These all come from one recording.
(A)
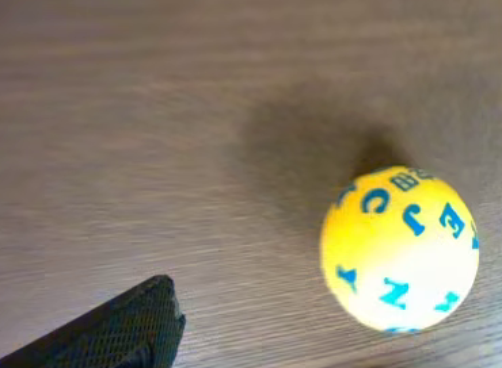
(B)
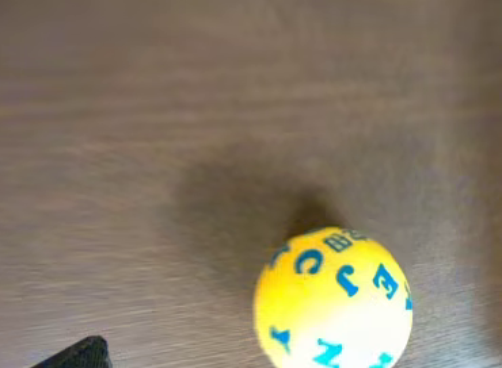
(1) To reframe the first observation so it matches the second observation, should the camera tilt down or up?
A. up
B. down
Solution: A.
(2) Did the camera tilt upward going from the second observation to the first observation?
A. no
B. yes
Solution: A.
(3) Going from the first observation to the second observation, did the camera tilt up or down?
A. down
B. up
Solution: B.
